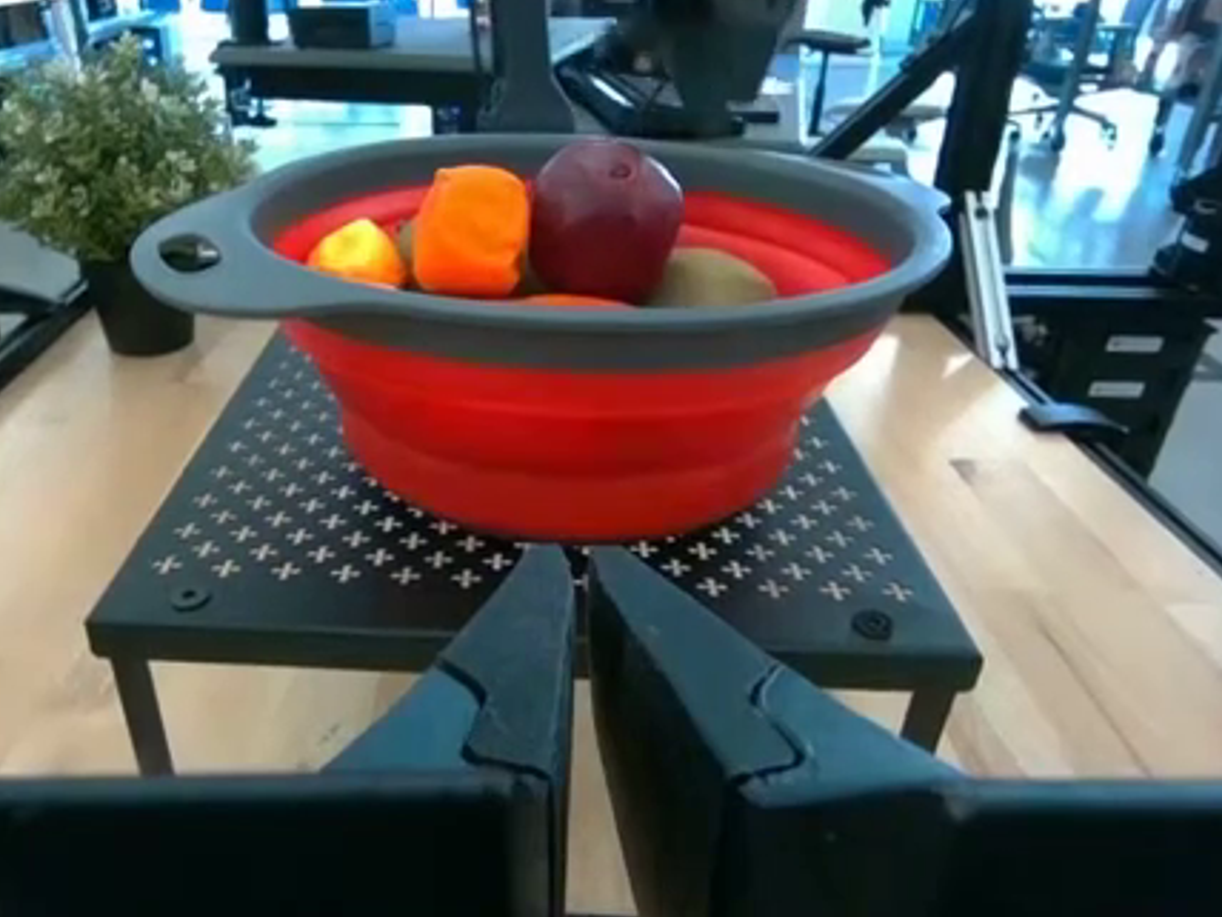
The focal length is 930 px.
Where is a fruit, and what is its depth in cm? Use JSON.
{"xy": [609, 195], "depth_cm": 26.7}
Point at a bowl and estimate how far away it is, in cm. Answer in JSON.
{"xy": [558, 424], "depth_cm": 21.2}
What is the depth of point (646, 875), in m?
0.081
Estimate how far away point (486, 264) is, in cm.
26.3
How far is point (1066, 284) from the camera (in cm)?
79.7
